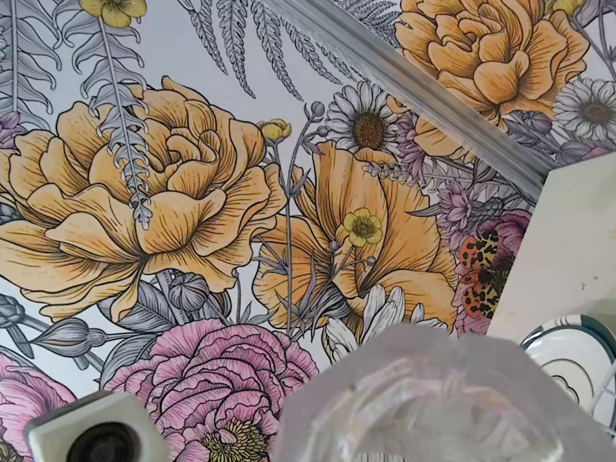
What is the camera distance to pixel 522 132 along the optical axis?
0.698m

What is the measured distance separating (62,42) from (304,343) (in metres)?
0.469

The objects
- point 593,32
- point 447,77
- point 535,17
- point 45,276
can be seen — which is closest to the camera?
point 593,32

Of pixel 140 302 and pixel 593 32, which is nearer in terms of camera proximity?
pixel 593 32

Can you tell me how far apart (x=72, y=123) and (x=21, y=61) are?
0.078 meters

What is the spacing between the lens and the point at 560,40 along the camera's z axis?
0.502 meters

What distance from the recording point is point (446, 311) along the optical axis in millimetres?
727

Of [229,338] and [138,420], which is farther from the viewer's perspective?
[229,338]

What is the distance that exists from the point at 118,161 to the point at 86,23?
158 mm

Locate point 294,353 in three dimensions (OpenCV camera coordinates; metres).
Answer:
(-0.017, 0.180, 0.683)

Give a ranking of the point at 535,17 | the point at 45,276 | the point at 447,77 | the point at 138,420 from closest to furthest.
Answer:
1. the point at 138,420
2. the point at 535,17
3. the point at 45,276
4. the point at 447,77

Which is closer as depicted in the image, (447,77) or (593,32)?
(593,32)

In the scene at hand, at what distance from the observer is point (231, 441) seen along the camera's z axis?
660 millimetres

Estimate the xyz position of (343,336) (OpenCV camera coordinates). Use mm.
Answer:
(58, 162, 696)

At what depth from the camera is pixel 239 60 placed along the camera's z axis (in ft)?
2.299

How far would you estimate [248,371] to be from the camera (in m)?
0.671

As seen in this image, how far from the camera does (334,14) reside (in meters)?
0.701

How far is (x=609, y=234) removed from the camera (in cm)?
50.2

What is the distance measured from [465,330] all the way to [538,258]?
18.3cm

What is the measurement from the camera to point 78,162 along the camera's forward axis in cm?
66.0

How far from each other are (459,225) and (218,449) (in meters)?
0.510

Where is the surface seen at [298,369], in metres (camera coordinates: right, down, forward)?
(-0.012, 0.205, 0.682)

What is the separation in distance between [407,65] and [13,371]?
0.662 m
